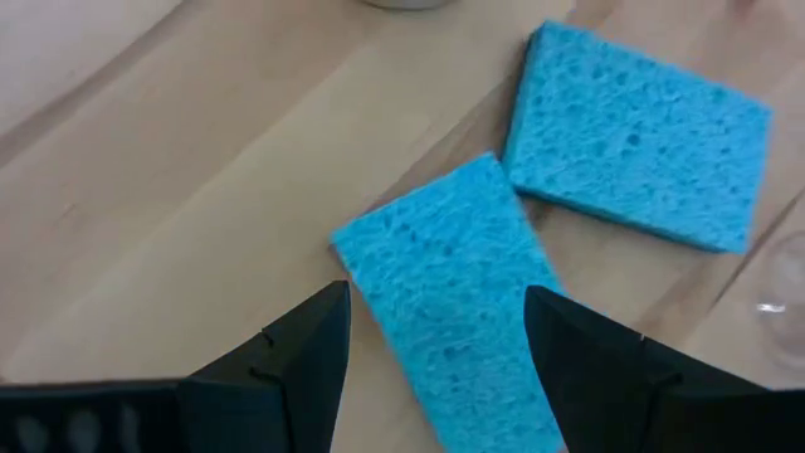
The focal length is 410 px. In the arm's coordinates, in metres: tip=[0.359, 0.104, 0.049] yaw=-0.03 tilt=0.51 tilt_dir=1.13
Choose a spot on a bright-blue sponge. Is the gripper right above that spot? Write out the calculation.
Bright-blue sponge: at (635, 146)
Spot straight below the gripper: (411, 295)
Gap right in the picture: about 0.092 m
Gap up in the picture: about 0.059 m
Picture right, in the arm's axes = (cos(yaw), sin(yaw)) = (cos(-0.03), sin(-0.03)) = (1.000, -0.030)
Picture up, in the arm's axes = (-sin(yaw), cos(yaw)) = (0.030, 1.000)
Move = gap right * picture right + gap up * picture up = 0.092 * (1.000, -0.030) + 0.059 * (0.030, 1.000) = (0.094, 0.056) m
New position = tip + move = (0.359, 0.104) + (0.094, 0.056) = (0.453, 0.160) m
Distance to move = sqrt(0.094^2 + 0.056^2) = 0.109 m
Lined up (within 0.02 m)? 0.109 >= 0.02, so no
